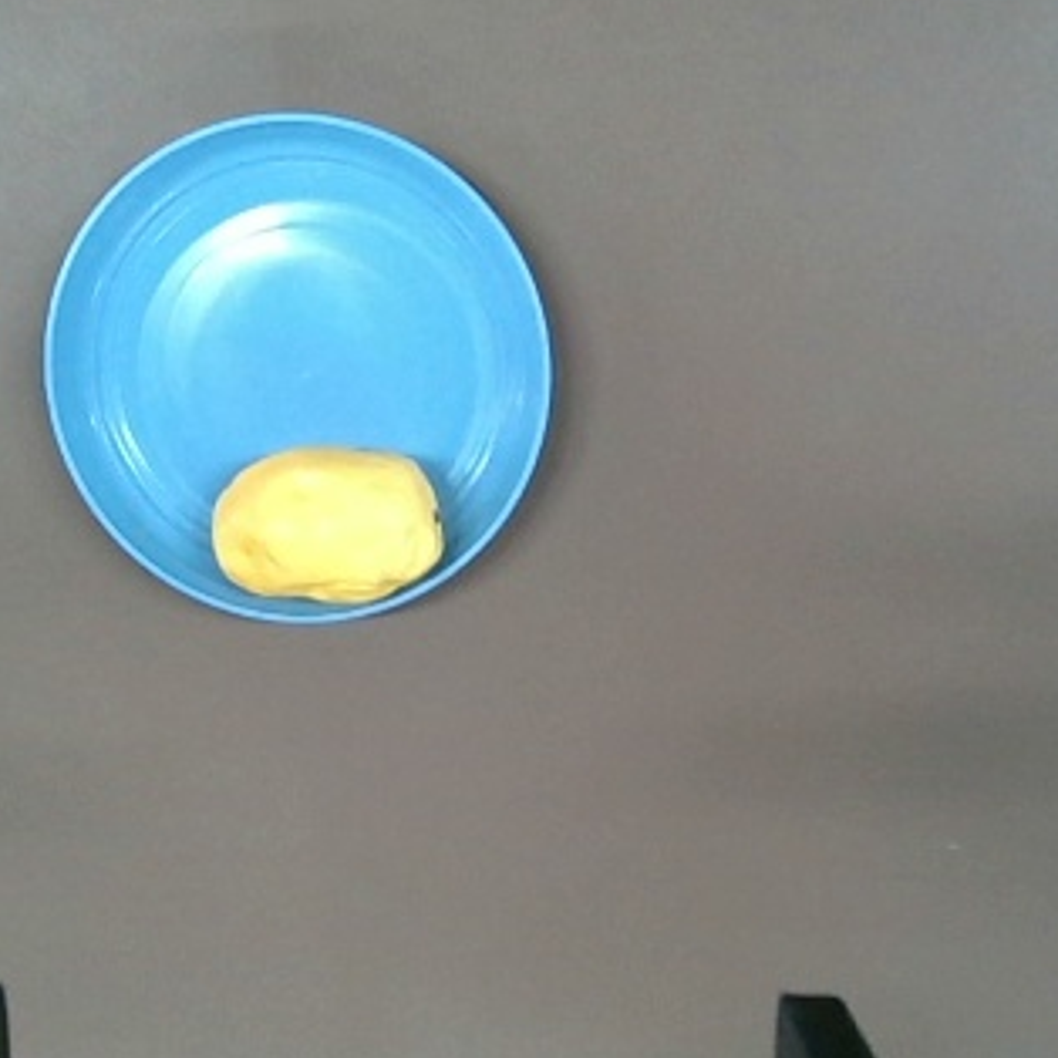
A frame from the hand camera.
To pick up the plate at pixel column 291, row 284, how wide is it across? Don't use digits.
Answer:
Eight inches
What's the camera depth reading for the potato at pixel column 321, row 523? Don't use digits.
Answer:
Twenty inches
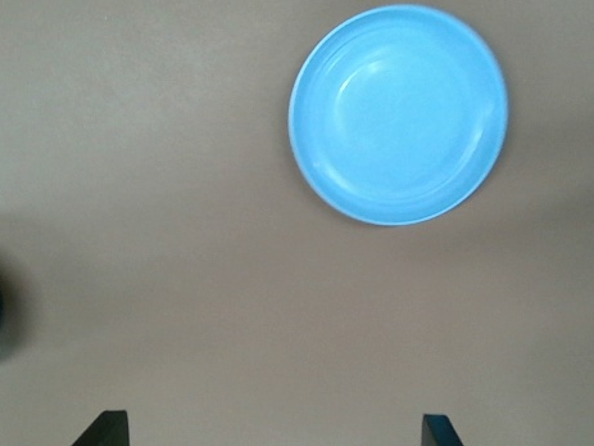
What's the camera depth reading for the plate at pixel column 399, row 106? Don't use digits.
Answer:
Nineteen inches
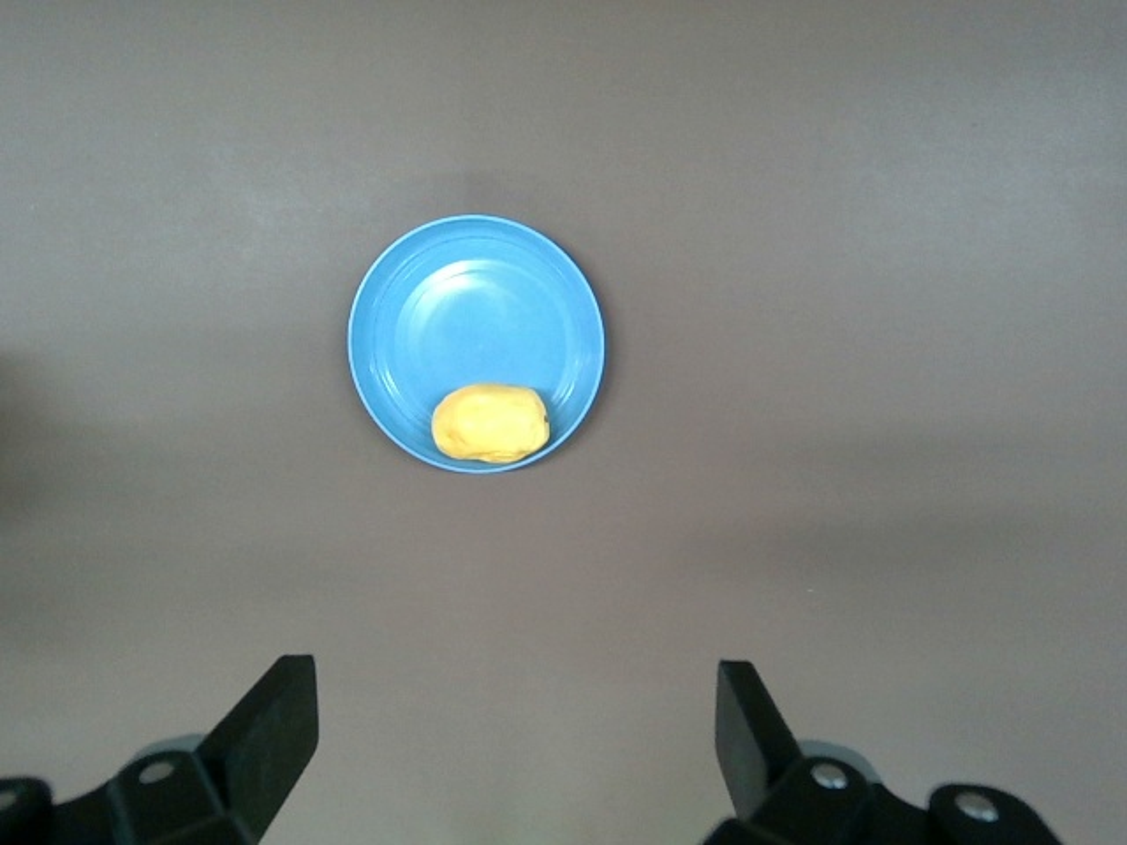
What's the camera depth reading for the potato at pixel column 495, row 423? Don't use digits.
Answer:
Twenty inches
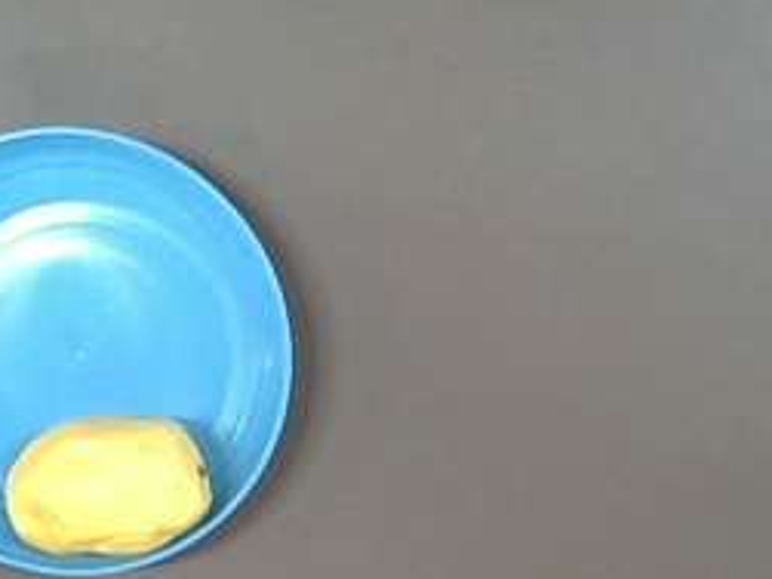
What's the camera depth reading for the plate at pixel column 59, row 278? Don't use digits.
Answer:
Twenty-two inches
